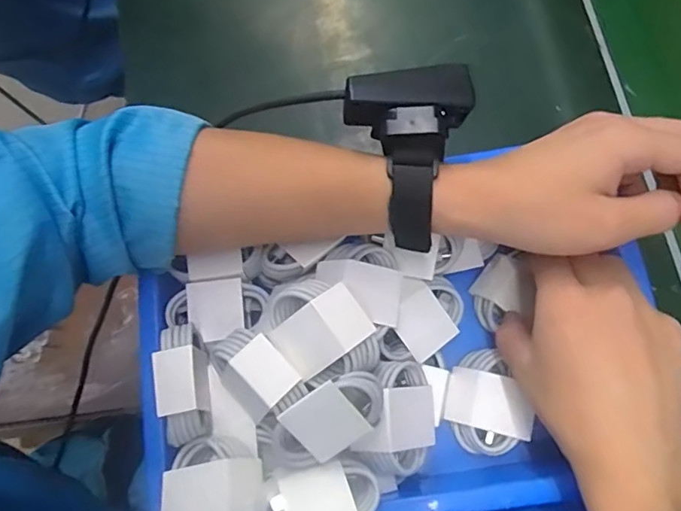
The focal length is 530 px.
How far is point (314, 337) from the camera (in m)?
0.291
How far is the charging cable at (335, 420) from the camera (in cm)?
28.8
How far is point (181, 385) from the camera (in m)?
0.296
